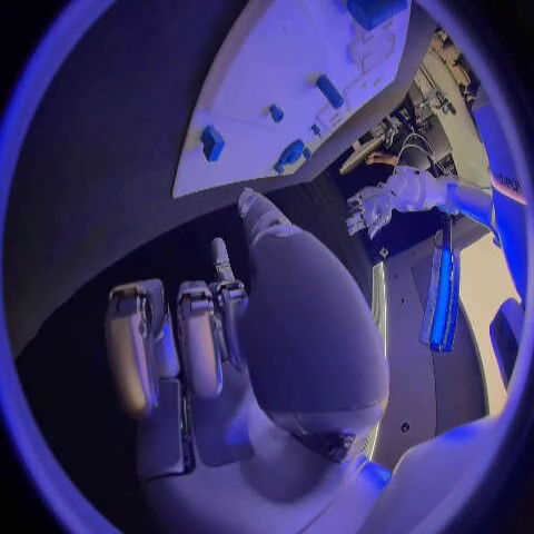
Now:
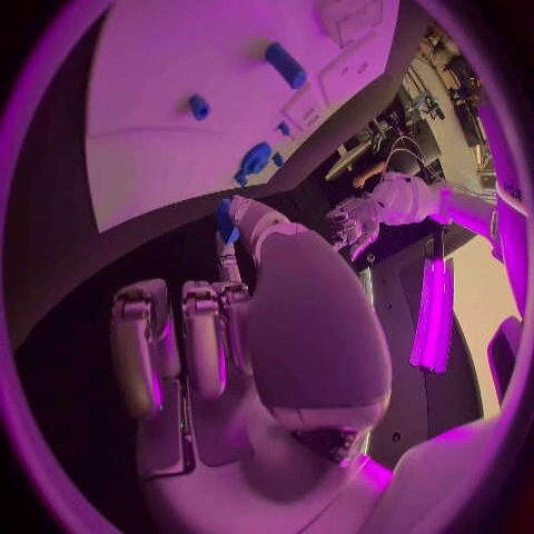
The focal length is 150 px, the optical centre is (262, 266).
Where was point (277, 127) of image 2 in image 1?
[311, 128]
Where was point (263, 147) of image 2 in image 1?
[298, 143]
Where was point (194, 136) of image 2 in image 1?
[260, 131]
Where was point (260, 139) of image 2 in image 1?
[297, 137]
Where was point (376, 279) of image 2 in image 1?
[389, 273]
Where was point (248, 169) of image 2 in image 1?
[286, 160]
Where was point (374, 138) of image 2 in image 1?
[387, 132]
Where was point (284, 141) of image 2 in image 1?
[314, 139]
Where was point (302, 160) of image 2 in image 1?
[323, 154]
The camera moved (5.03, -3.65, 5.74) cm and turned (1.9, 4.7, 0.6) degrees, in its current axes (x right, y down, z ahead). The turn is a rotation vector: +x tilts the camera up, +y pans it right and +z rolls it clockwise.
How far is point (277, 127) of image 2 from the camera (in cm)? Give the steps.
Same point in image 1: (311, 128)
Lens distortion: too large to triangulate
Estimated depth ≈ 20.2 cm
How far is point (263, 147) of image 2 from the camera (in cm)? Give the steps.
Same point in image 1: (298, 143)
Lens distortion: too large to triangulate
Estimated depth ≈ 21.7 cm
